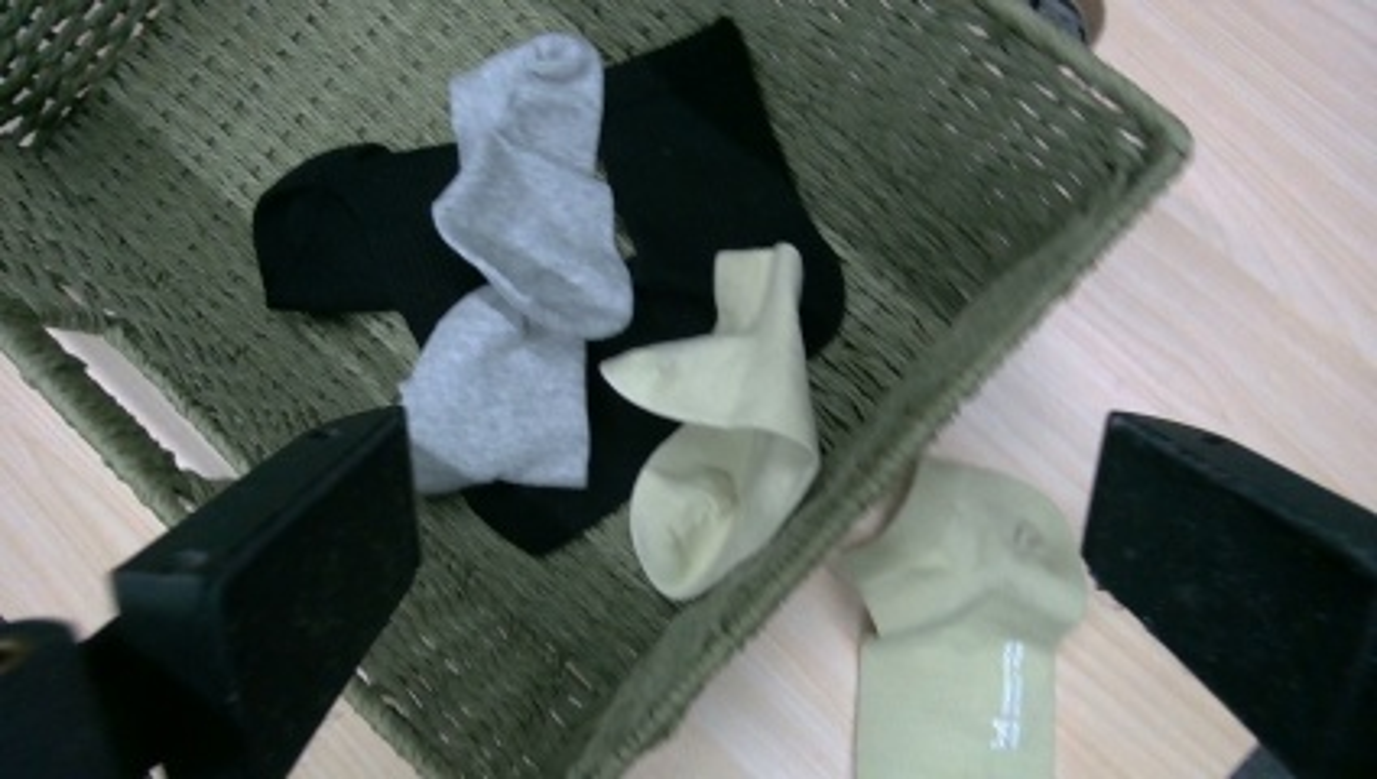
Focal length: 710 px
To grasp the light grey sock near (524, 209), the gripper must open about 7.1cm.
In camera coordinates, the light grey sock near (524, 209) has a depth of 28.3cm.
